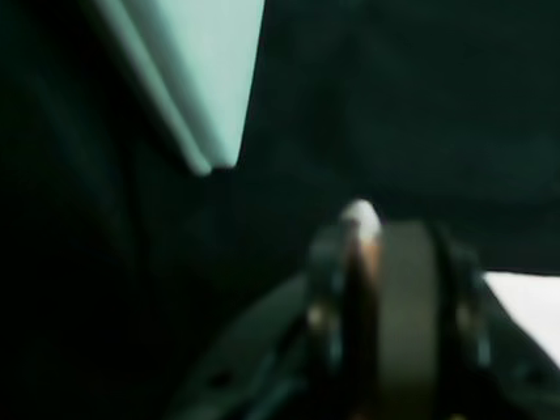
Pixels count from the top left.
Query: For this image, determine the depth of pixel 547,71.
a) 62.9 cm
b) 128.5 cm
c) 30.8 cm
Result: c
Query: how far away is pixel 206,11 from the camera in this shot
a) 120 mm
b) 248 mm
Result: b
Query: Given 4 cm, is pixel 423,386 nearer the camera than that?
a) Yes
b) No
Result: b
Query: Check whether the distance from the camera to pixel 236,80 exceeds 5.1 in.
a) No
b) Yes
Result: b
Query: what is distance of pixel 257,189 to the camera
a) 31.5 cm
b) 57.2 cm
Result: a
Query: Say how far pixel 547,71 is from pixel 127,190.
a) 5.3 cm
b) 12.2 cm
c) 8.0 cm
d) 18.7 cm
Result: d
